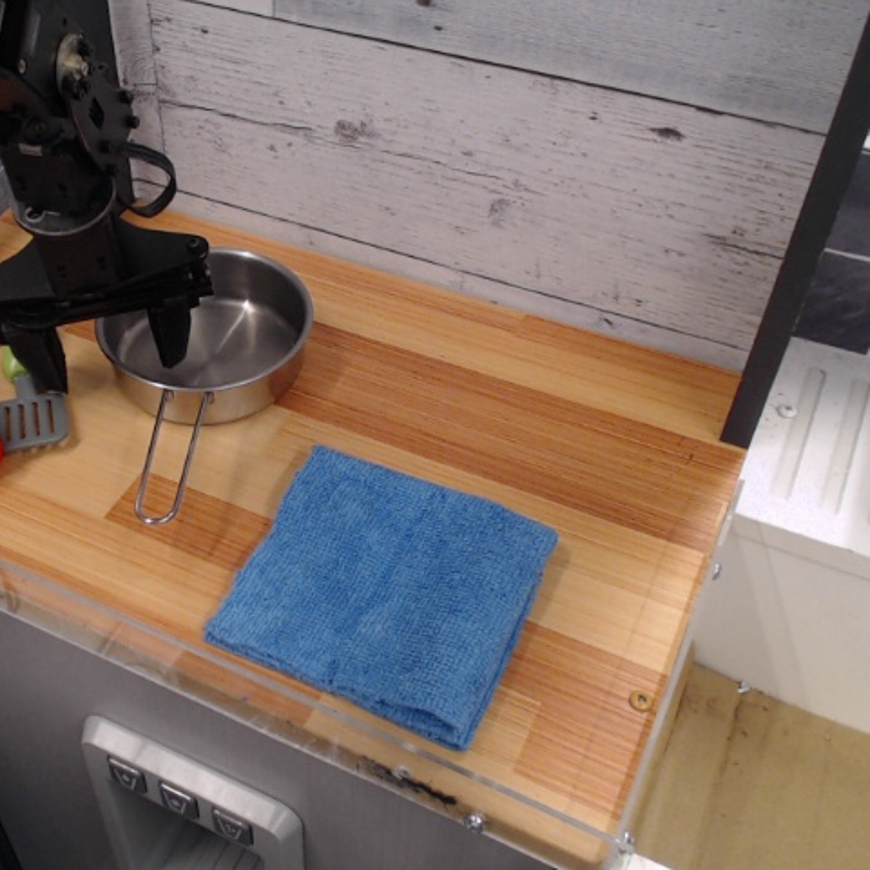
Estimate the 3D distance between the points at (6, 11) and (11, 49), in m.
0.012
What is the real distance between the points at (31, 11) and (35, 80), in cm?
2.0
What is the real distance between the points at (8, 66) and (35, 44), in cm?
1.7
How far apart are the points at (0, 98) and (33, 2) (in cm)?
3.5
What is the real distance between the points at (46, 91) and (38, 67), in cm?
1.0
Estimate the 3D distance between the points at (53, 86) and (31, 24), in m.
0.024
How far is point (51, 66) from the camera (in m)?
0.344
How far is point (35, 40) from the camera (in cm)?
33.2
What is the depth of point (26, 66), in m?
0.329
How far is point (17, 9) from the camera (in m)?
0.325
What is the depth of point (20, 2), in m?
0.325
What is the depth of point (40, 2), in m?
0.331
